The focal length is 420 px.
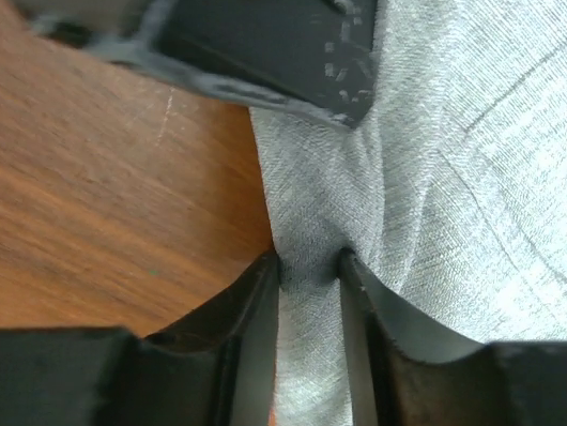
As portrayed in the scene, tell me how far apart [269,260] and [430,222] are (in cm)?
6.0

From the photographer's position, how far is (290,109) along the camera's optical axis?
85 mm

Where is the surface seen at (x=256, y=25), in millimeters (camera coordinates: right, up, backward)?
(-4, 30, -66)

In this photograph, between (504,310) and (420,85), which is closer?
(420,85)

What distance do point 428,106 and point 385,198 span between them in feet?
0.11

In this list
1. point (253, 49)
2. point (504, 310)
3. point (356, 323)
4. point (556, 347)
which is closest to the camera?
point (556, 347)

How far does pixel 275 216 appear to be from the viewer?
0.14 metres

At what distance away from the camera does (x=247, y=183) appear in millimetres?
139

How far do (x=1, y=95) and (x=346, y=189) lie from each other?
0.10 metres

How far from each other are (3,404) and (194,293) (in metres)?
0.13

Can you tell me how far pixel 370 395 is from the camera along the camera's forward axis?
7.1 centimetres

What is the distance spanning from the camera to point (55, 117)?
0.12m

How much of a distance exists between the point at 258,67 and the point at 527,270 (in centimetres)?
14.7

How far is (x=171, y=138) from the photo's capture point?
0.13m

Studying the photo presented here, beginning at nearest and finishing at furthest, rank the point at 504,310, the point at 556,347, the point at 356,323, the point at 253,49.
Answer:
the point at 556,347 → the point at 253,49 → the point at 356,323 → the point at 504,310

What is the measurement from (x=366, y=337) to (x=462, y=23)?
9.2cm

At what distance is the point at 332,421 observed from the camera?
19.2cm

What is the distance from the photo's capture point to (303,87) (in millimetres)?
83

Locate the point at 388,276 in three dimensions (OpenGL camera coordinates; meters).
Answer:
(0.040, -0.024, -0.159)

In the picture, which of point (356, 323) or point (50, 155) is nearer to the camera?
point (356, 323)

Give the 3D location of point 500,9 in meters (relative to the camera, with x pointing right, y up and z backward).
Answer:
(0.062, 0.058, -0.114)

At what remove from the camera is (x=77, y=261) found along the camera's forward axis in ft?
0.49

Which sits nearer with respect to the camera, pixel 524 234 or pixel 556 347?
pixel 556 347
